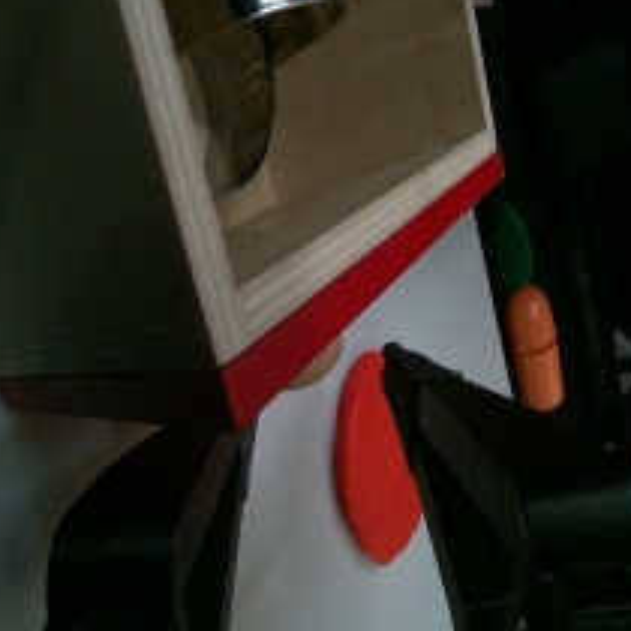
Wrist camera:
Distance, the orange carrot-like toy at pixel <536, 338> to the point at <494, 46>? Tell me briefly. Answer: My estimate is 18.5 cm.
Along the viewing direction, how far away is the orange carrot-like toy at pixel <536, 338>? Tell me briefly. Answer: Roughly 33.2 cm from the viewpoint.
depth check: the point at <518, 449> vs the point at <470, 365>, which is farther
Tell me briefly. Answer: The farther one is the point at <470, 365>.
